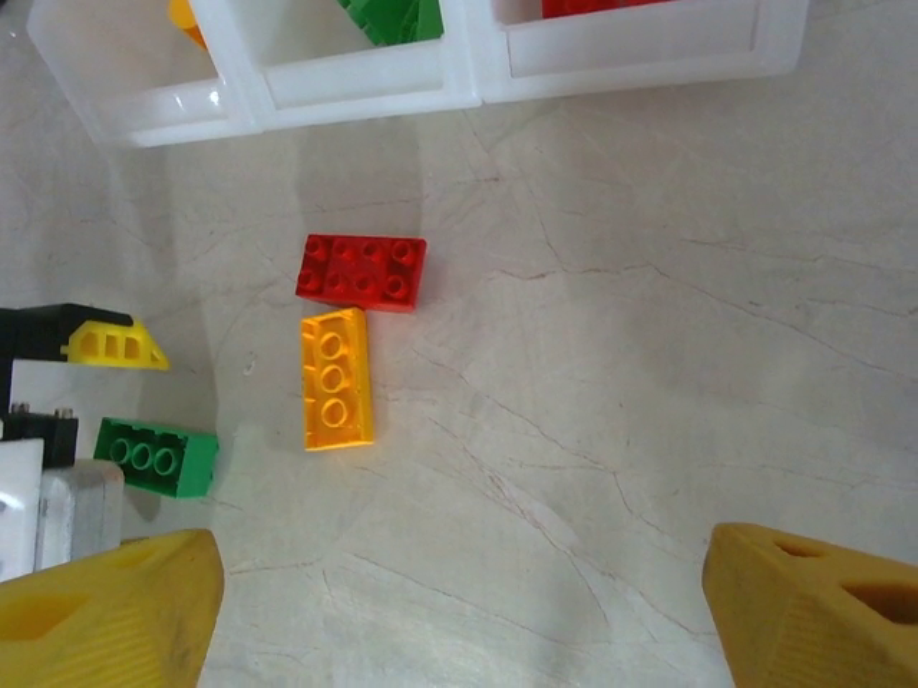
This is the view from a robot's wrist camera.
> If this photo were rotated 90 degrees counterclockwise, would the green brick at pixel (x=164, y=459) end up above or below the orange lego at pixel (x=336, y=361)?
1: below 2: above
1
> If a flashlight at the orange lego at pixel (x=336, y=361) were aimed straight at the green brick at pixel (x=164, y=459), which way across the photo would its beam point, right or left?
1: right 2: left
2
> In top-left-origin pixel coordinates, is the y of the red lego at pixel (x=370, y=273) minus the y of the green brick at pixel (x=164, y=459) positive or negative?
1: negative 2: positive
1
